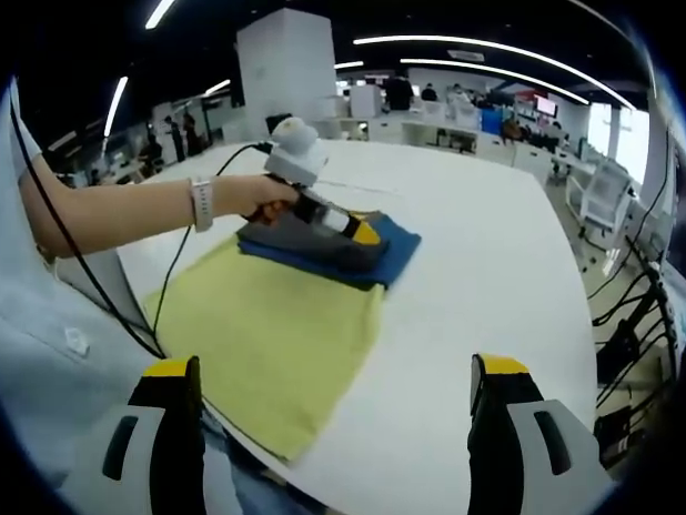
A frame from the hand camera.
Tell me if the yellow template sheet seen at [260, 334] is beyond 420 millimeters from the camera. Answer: No.
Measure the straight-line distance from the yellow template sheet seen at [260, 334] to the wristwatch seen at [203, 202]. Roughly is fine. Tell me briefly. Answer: 170 millimeters
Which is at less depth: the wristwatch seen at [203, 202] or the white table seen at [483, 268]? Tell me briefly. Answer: The wristwatch.
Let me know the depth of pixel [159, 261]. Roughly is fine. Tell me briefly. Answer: Around 412 millimeters.
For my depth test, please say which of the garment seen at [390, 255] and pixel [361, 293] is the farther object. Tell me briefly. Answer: The garment seen at [390, 255] is deeper.
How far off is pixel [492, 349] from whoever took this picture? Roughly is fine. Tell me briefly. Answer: Depth: 223 millimeters.
